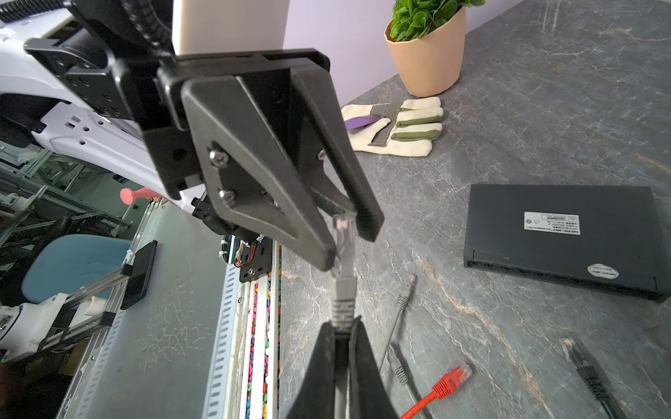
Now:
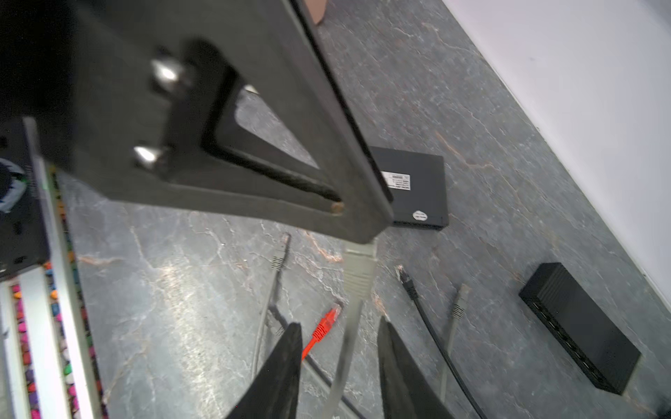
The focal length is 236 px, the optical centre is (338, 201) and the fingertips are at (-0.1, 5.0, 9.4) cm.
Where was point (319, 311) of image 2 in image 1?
[445, 366]
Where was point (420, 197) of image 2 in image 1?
[603, 245]
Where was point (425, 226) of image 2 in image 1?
[622, 290]
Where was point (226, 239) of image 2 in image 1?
[363, 272]
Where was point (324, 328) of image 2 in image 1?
[447, 386]
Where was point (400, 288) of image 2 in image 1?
[573, 376]
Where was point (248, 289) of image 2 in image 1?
[376, 321]
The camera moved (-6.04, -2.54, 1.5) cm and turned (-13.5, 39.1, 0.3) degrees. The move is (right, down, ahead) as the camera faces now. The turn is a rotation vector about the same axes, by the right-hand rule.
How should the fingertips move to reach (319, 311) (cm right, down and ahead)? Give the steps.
In image 1: (445, 366)
Lens distortion: small
With the camera's turn undone = (445, 366) rotated by (13.5, -39.1, -0.3) degrees = (274, 287)
Shift in x = 274 - 319 = -45 px
Pixels from centre = 274 - 338 = -64 px
Depth = (focal length · move right - pixels from centre · move ahead) / shift = (236 · (-6.04) - (-64) · 1.5) / (-45) = (-1425.44 - (-96)) / (-45) = -1329.44 / (-45) = 29.5 cm
Right of the camera ≈ -2.4 cm
Down from the camera ≈ 12.9 cm
Offset = (right, down, depth) - fingertips = (-2.4, 12.9, 29.5) - (-0.1, 5.0, 9.4) = (-2.3, 7.9, 20.1) cm
Between the fingers? no
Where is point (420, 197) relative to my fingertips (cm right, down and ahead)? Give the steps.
In image 1: (603, 245)
Lens distortion: small
With the camera's turn undone = (603, 245) rotated by (13.5, -39.1, -0.3) degrees = (375, 181)
Shift in x = 375 - 420 = -45 px
Pixels from centre = 375 - 338 = 37 px
Depth = (focal length · move right - pixels from centre · move ahead) / shift = (236 · (-6.04) - 37 · 1.5) / (-45) = (-1425.44 - 55.5) / (-45) = -1480.94 / (-45) = 32.9 cm
Right of the camera = (x - centre x) · depth / focal length = (420 - 338) · 32.9 / 236 = 11.4 cm
Down from the camera = (y - centre y) · depth / focal length = (197 - 201) · 32.9 / 236 = -0.6 cm
Offset = (right, down, depth) - fingertips = (11.4, -0.6, 32.9) - (-0.1, 5.0, 9.4) = (11.5, -5.6, 23.5) cm
Between the fingers? no
